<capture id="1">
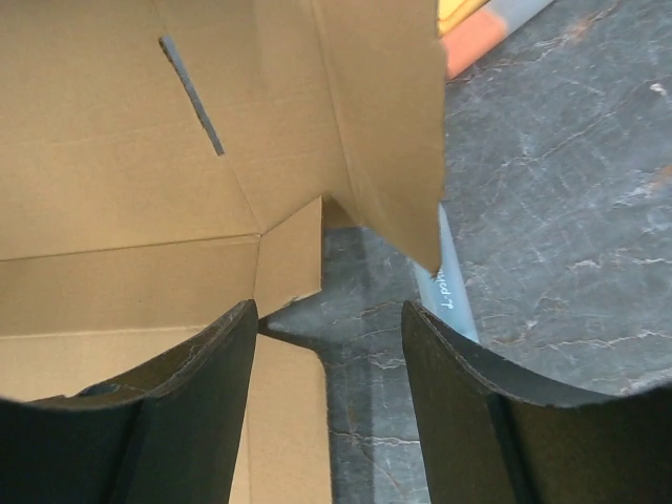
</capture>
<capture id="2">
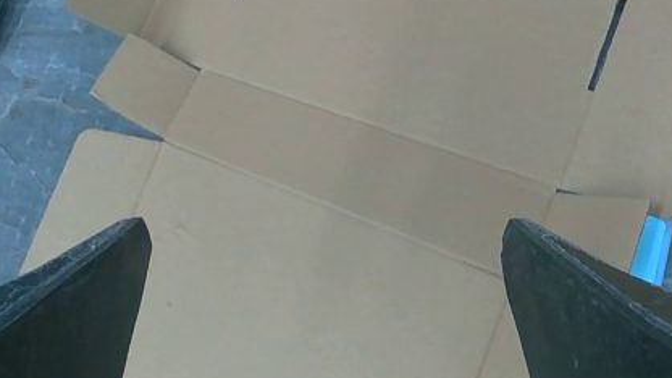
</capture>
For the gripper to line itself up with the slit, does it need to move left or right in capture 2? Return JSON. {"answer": "right"}
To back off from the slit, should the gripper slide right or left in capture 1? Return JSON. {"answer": "right"}
